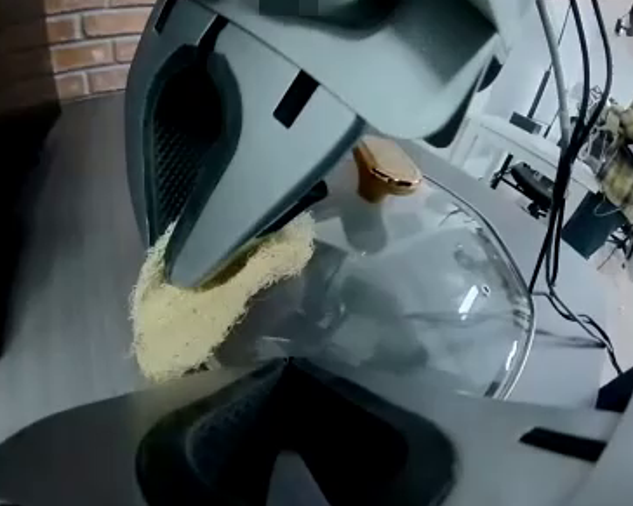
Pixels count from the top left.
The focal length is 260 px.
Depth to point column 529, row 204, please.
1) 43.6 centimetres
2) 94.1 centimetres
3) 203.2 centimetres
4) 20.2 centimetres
3

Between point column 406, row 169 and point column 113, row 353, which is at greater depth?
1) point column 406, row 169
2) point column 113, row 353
1

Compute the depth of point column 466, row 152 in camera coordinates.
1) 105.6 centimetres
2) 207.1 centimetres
1

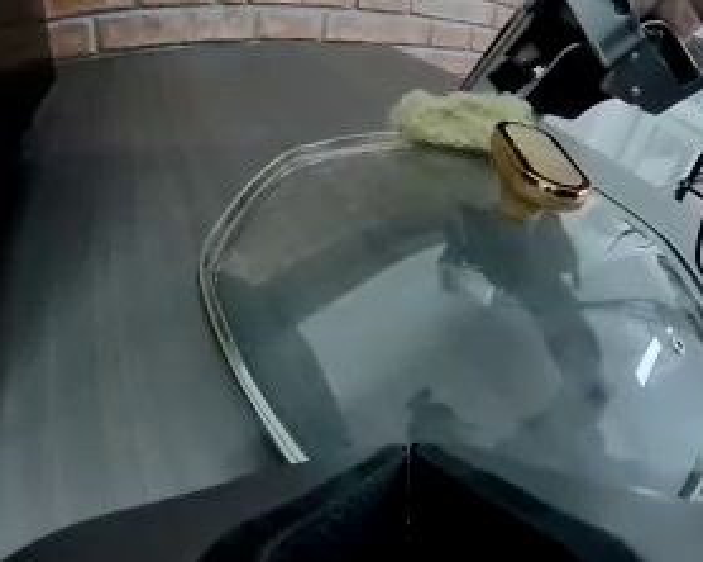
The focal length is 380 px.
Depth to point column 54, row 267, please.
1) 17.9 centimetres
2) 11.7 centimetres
1

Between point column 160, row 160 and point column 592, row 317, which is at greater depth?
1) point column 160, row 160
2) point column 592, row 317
1

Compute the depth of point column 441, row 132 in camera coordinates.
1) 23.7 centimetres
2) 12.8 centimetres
1

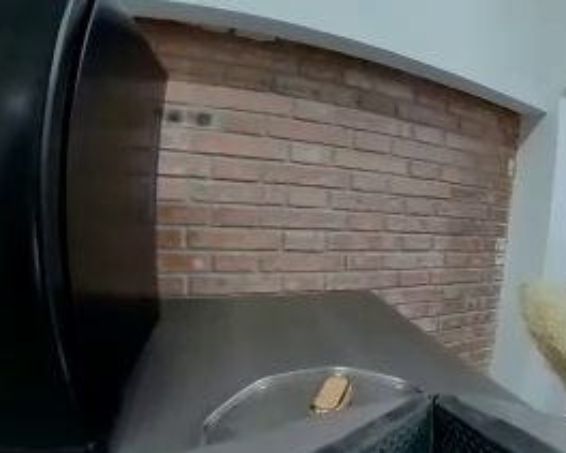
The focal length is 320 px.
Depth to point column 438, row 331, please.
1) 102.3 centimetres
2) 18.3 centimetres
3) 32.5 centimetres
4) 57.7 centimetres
1

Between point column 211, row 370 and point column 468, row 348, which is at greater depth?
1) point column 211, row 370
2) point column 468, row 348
2

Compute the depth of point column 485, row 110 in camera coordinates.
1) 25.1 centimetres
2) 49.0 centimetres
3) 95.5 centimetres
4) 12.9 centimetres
3

